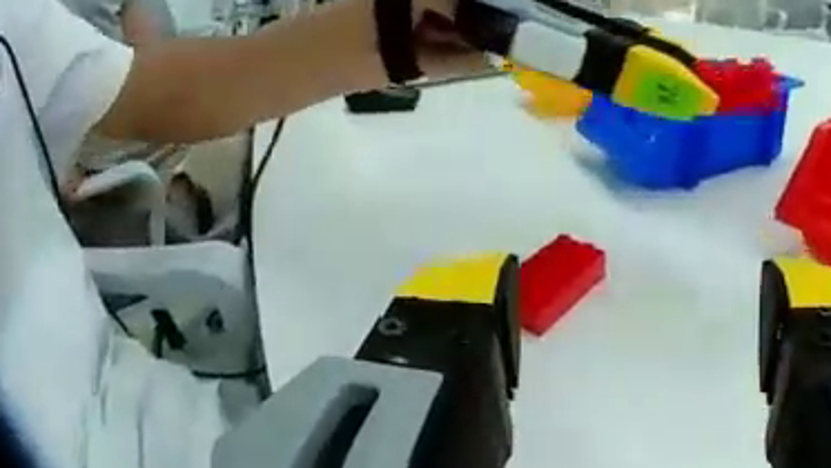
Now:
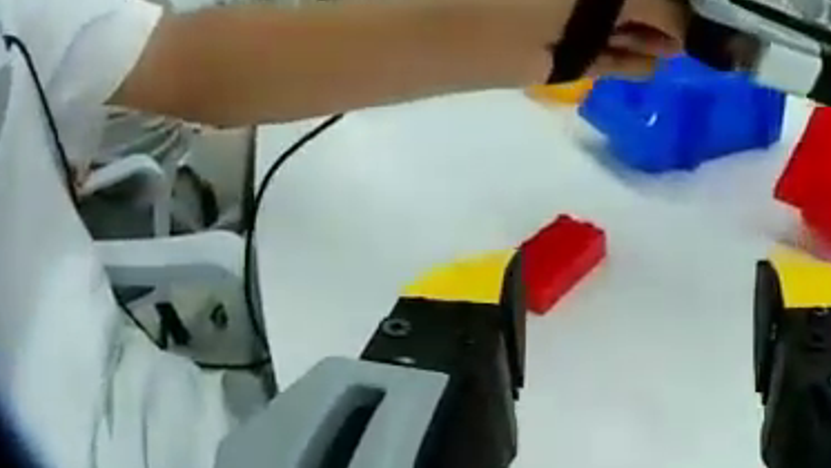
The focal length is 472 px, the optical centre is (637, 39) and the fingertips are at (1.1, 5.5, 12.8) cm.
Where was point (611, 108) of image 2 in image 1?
[610, 124]
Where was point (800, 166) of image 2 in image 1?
[801, 185]
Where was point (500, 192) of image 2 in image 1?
[497, 208]
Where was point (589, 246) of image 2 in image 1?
[588, 266]
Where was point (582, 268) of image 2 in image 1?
[581, 289]
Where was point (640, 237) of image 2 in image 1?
[640, 257]
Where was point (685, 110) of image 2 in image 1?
[685, 127]
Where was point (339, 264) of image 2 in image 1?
[335, 275]
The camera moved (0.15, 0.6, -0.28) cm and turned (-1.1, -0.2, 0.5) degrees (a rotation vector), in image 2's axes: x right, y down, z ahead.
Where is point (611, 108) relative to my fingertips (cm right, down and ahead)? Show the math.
Same point in image 1: (610, 124)
Lens distortion: small
Corrected for the turn = (610, 124) rotated by (1.1, 0.2, -0.5) degrees = (612, 115)
Shift in y = 115 - 108 = 7 px, too small to triangulate
Estimated depth: about 39.3 cm
Right of the camera = (x - centre x) * depth / focal length = (611 - 637) * 39.3 / 472 = -2.2 cm
Down from the camera = (y - centre y) * depth / focal length = (108 - 39) * 39.3 / 472 = 5.7 cm
From the fingertips = (right, down, depth) - fingertips = (-2.2, 5.7, 39.3) - (1.1, 5.5, 12.8) = (-3.3, 0.2, 26.5) cm
Would closing now pinch that exact spot? no
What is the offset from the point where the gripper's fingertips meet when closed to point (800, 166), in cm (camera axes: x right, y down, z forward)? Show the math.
Same point in image 1: (801, 185)
Lens distortion: too large to triangulate
Estimated depth: about 27.7 cm
Right of the camera: about 10.3 cm
Down from the camera: about 8.0 cm
From the fingertips = (right, down, depth) - fingertips = (10.3, 8.0, 27.7) - (1.1, 5.5, 12.8) = (9.2, 2.5, 14.9) cm
Would closing now pinch that exact spot? no
